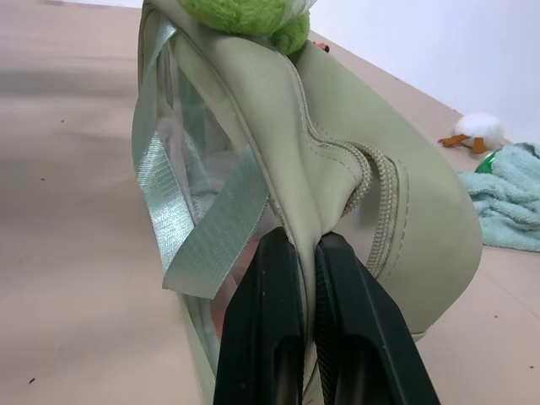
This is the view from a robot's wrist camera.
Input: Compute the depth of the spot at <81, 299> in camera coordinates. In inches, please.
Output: That's 8.0 in.
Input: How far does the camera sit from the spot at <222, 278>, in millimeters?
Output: Maybe 119 mm.
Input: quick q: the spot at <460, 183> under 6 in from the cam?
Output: Yes.
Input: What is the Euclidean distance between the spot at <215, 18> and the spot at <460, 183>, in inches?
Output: Somewhere around 4.0 in.
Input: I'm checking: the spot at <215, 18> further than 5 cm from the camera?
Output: Yes.
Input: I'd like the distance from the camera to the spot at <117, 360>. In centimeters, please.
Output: It's roughly 18.2 cm from the lens.
